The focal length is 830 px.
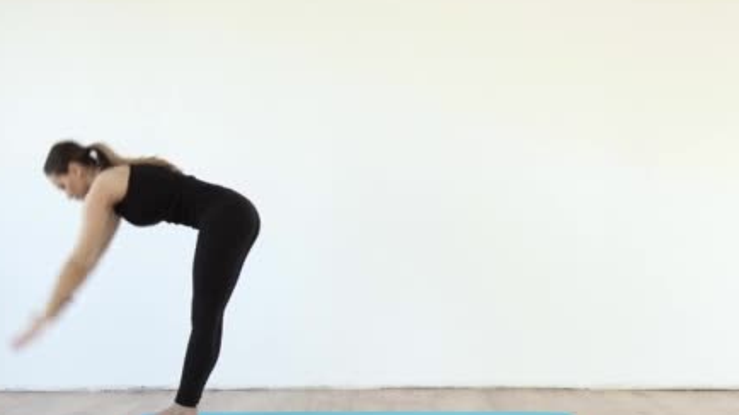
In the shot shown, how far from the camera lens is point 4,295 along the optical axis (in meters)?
4.07

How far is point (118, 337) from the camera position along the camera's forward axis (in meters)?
4.04

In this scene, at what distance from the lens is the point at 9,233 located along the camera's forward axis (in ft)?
13.4

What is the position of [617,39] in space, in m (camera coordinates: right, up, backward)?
(1.24, 0.84, -4.13)

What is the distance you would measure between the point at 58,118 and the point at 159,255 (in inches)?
33.9

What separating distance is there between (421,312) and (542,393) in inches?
26.7

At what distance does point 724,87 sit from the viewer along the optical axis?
4121 millimetres

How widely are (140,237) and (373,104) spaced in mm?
1328

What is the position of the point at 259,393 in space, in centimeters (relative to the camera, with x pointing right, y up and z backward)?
(-51, -87, -389)

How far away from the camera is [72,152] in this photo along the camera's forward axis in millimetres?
2711

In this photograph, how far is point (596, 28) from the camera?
13.5ft

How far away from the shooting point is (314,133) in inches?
162

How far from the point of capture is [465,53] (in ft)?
13.5

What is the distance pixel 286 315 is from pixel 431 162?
1036 millimetres

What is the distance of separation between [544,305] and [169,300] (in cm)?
183

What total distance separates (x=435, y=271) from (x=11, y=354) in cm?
210

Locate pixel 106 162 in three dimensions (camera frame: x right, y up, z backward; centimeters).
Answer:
(-90, 15, -281)

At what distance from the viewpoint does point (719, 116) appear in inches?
162
